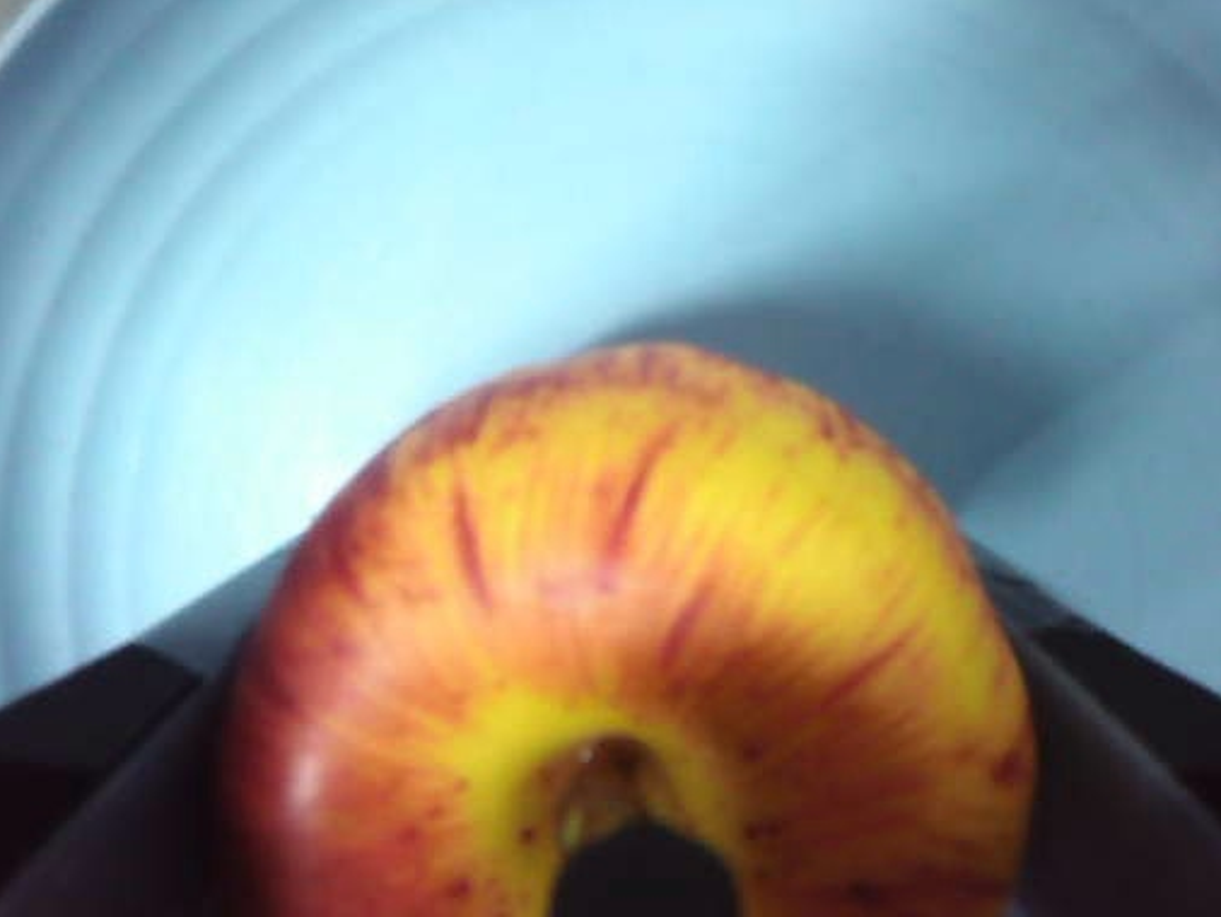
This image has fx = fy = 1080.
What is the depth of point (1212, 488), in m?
0.133
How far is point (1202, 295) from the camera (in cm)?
13.3
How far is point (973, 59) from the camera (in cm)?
13.2
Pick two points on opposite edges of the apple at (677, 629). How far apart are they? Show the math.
Physical size ≈ 5.9 cm
Opposite edges: (256, 629), (1000, 629)
Size in pixels = 1000 - 256 = 744 px
